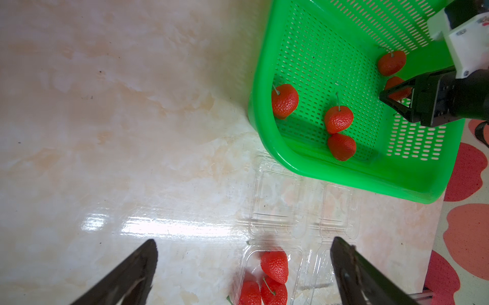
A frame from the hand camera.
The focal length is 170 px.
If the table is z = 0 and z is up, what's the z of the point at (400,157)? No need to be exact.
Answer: 0.04 m
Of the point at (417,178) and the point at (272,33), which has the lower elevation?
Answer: the point at (417,178)
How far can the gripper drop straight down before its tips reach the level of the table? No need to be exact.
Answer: 0.13 m
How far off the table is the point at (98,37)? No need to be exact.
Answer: 0.00 m
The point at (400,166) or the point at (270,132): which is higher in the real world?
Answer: the point at (270,132)
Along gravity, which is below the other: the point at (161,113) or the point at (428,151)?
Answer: the point at (161,113)
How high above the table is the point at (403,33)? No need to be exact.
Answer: 0.05 m
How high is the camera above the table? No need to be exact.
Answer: 0.21 m
